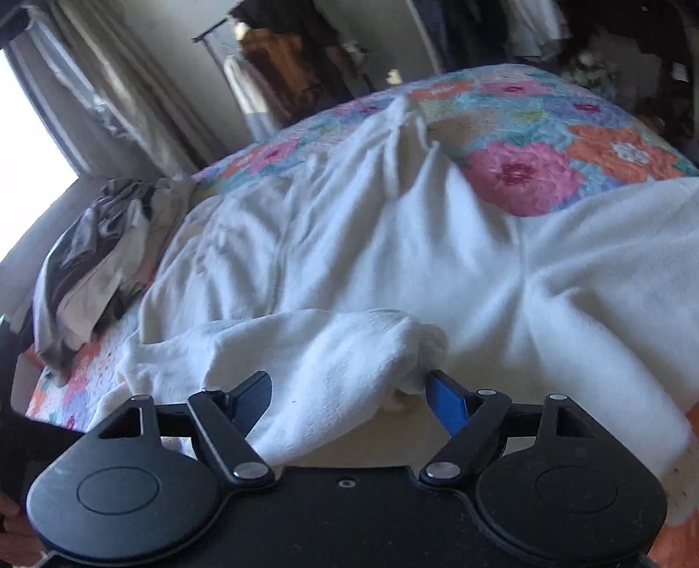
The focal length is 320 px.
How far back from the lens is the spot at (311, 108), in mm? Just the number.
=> 1122
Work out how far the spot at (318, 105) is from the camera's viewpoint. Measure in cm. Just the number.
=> 111.6
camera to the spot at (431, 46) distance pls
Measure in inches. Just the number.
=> 35.2
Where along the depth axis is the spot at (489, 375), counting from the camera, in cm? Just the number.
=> 19.0
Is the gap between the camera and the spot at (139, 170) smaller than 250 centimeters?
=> Yes.
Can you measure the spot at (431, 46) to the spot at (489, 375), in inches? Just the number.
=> 48.9
